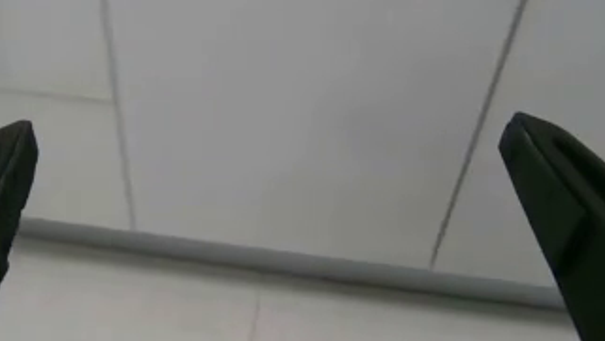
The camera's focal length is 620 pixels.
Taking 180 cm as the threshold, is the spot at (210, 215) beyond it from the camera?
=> No
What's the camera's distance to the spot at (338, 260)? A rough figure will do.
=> 88 cm
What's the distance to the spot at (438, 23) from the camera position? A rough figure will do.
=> 59 cm
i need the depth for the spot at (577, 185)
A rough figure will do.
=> 11 cm
